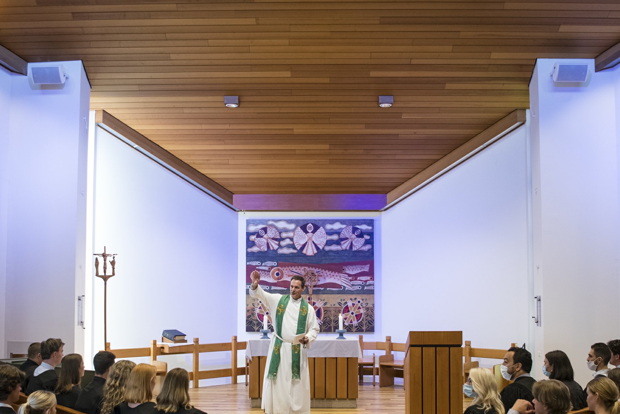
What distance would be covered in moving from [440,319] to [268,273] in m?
3.14

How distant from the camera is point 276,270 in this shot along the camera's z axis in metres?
11.9

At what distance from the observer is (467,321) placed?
980 cm

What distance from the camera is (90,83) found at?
326 inches

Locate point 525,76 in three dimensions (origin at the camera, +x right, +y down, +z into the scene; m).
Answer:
(2.48, -1.49, 8.11)

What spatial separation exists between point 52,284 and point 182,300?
11.0 ft

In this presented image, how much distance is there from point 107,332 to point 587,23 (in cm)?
684

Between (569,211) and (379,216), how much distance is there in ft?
15.9

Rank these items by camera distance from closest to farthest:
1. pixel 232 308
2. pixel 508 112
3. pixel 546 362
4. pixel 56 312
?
pixel 546 362, pixel 56 312, pixel 508 112, pixel 232 308

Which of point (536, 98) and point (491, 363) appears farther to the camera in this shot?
point (491, 363)

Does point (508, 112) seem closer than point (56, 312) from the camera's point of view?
No

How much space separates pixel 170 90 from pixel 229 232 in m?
3.92

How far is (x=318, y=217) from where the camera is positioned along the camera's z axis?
39.8 feet

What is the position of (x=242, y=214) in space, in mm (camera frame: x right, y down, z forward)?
(-1196, 139, 12154)

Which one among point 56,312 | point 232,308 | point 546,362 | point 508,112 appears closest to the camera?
point 546,362

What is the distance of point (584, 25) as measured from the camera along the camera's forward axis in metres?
7.12

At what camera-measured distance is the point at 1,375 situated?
148 inches

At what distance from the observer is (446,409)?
6.53 m

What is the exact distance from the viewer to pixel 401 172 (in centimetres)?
1123

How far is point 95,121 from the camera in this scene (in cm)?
900

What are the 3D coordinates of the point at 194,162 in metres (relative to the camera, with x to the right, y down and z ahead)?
(-1.83, -0.69, 10.88)

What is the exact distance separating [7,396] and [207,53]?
4692 mm
